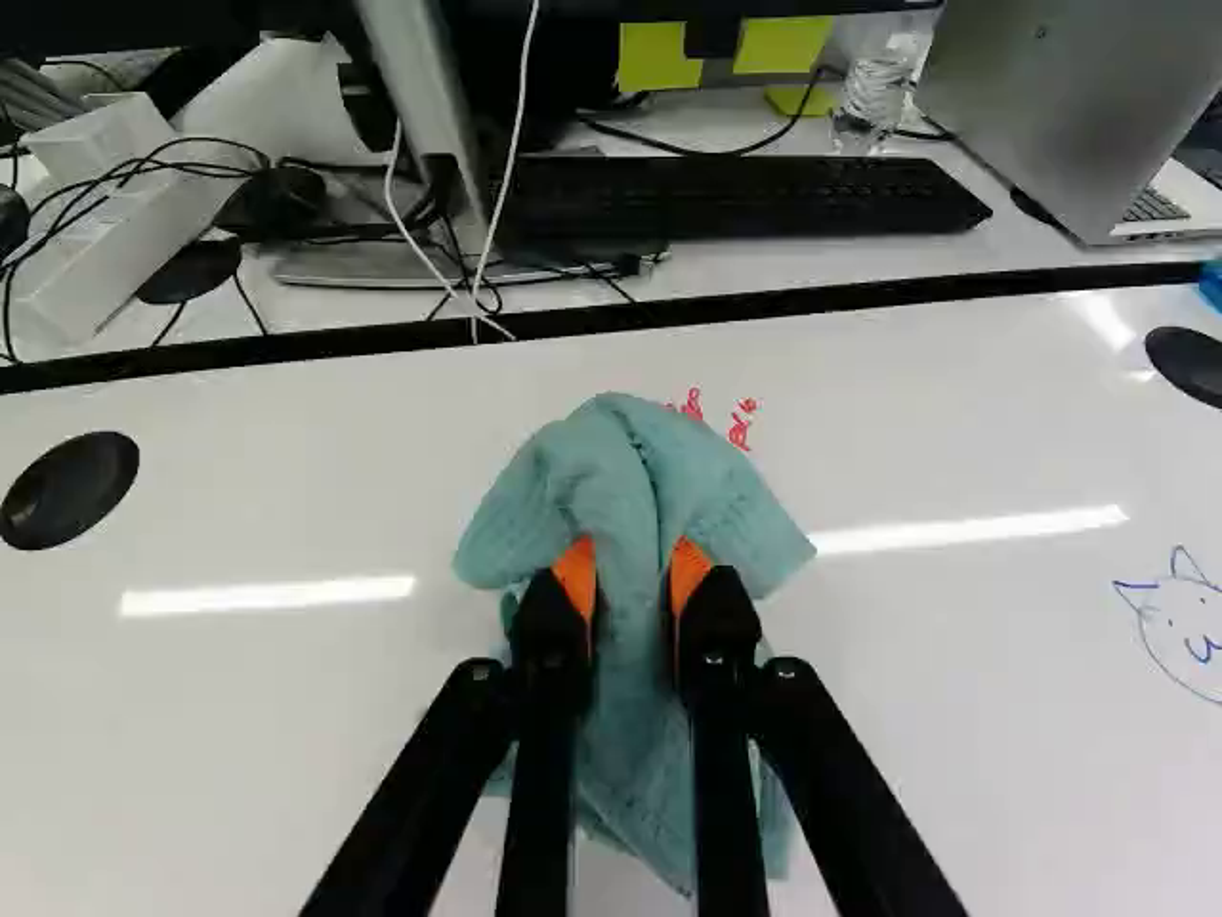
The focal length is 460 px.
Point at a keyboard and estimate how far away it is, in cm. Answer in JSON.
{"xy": [745, 197], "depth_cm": 39.9}
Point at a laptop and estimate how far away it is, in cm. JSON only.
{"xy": [1089, 115], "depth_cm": 37.2}
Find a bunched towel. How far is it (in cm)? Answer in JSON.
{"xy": [621, 461], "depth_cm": 14.3}
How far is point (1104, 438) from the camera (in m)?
0.308
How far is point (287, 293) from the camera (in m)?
0.377
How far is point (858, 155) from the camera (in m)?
0.457
